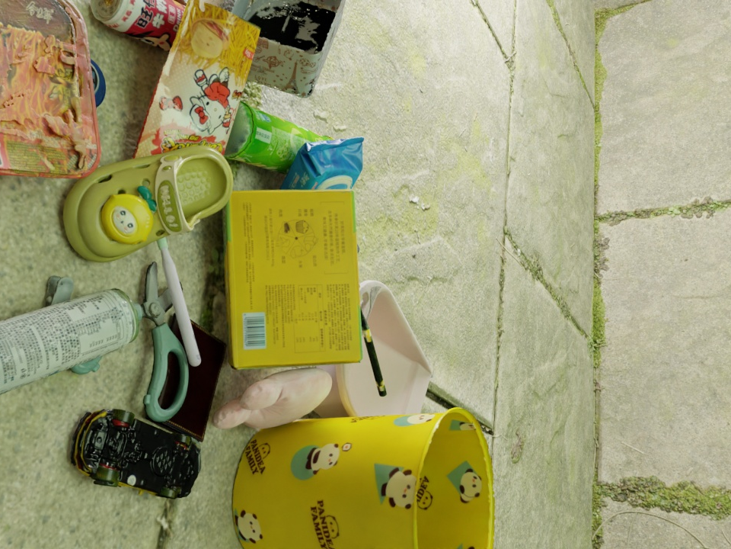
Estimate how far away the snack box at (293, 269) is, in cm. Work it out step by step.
Edges: (292, 190), (292, 367)
Real span across the view: about 21.3 cm
Span in pixels = 367 - 190 = 177 px
Focal length: about 700 px
Distance = focal length * real span / span in pixels = 700 * 21.3 / 177 = 84.2 cm
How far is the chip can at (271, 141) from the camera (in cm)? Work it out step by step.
Edges: (241, 102), (329, 138)
Real span across the view: about 12.4 cm
Span in pixels = sqrt((329 - 241)^2 + (138 - 102)^2) = 95 px
Distance = focal length * real span / span in pixels = 700 * 12.4 / 95 = 91.4 cm
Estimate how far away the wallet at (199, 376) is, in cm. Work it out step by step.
Edges: (197, 324), (171, 430)
Real span across the view: about 12.3 cm
Span in pixels = sqrt((197 - 171)^2 + (430 - 324)^2) = 109 px
Distance = focal length * real span / span in pixels = 700 * 12.3 / 109 = 79.0 cm
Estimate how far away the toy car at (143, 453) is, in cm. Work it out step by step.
Edges: (73, 440), (200, 465)
Real span across the view: about 13.0 cm
Span in pixels = sqrt((200 - 73)^2 + (465 - 440)^2) = 129 px
Distance = focal length * real span / span in pixels = 700 * 13.0 / 129 = 70.5 cm
